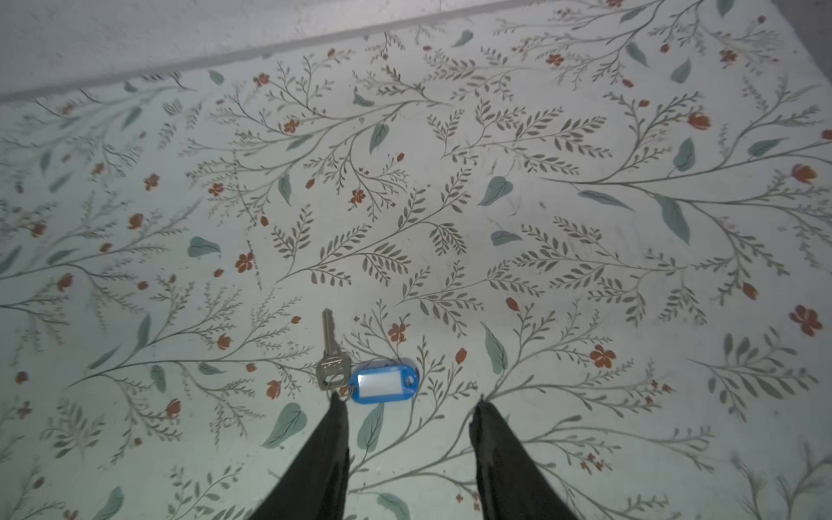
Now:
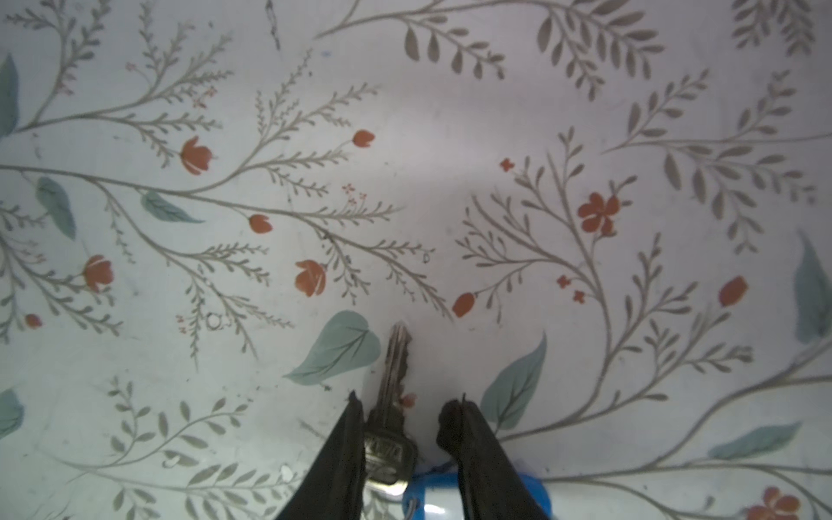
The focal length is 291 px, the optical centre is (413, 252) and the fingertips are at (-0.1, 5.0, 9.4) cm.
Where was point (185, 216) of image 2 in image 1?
[217, 370]
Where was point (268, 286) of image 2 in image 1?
[254, 397]
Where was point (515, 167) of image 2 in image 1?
[360, 319]
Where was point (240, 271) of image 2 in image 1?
[241, 392]
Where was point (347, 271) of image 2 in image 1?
[290, 382]
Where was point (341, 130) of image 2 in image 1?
[286, 318]
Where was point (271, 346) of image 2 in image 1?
[254, 430]
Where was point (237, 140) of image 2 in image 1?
[242, 331]
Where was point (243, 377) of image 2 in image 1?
[241, 451]
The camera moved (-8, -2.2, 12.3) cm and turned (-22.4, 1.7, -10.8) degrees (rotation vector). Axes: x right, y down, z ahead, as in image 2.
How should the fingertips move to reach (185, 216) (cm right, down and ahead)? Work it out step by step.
Match in image 1: (217, 370)
Lens distortion: small, but non-square pixels can throw off triangulation
Estimated depth ≈ 10.1 cm
Right of the camera = (x - centre x) * depth / focal length = (185 - 413) * 10.1 / 291 = -7.9 cm
Down from the camera = (y - centre y) * depth / focal length = (216 - 252) * 10.1 / 291 = -1.2 cm
From the fingertips = (right, down, depth) - fingertips = (-7.9, -1.2, 10.1) - (-0.1, 5.0, 9.4) = (-7.8, -6.2, 0.7) cm
Between the fingers? no
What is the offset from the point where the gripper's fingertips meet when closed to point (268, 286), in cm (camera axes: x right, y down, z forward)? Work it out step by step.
Match in image 1: (254, 397)
Lens distortion: small, but non-square pixels can throw off triangulation
Estimated depth ≈ 10.0 cm
Right of the camera = (x - centre x) * depth / focal length = (268 - 413) * 10.0 / 291 = -5.0 cm
Down from the camera = (y - centre y) * depth / focal length = (286 - 252) * 10.0 / 291 = 1.2 cm
From the fingertips = (right, down, depth) - fingertips = (-5.0, 1.2, 10.0) - (-0.1, 5.0, 9.4) = (-4.9, -3.8, 0.6) cm
Between the fingers? no
